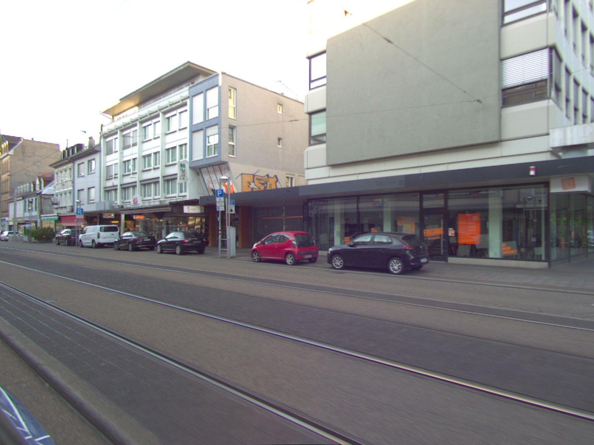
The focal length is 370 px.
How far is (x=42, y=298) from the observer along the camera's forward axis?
25.3 feet

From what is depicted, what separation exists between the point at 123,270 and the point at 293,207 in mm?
14023

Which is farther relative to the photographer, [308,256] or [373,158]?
[373,158]

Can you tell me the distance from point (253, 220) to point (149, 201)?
12.6 m

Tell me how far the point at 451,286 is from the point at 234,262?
11.0 meters

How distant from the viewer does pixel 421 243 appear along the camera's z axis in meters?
13.0

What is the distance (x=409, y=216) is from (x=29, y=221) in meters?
63.5

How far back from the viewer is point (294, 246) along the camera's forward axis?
53.1ft

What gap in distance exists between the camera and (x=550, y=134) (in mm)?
11849

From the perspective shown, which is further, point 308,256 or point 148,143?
point 148,143

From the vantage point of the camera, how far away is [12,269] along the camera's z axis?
13974 mm

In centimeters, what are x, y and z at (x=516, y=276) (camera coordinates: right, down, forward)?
(702, 169, 1164)

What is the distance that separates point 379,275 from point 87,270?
33.7 ft

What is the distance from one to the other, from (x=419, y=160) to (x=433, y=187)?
177cm

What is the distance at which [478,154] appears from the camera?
15028 mm

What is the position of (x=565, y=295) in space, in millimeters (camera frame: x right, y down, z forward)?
(6355, 1684, 8625)

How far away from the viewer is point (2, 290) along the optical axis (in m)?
8.86

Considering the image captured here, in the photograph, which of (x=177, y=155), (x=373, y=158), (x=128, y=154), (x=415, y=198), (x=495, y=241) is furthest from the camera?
(x=128, y=154)

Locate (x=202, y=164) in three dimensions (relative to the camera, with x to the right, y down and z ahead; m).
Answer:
(-7.17, -4.28, 28.35)

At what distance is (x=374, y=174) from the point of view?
60.5ft

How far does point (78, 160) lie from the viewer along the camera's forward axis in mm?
47319

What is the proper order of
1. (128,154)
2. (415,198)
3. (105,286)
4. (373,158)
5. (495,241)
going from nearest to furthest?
1. (105,286)
2. (495,241)
3. (373,158)
4. (415,198)
5. (128,154)

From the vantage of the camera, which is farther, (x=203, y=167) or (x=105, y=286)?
(x=203, y=167)
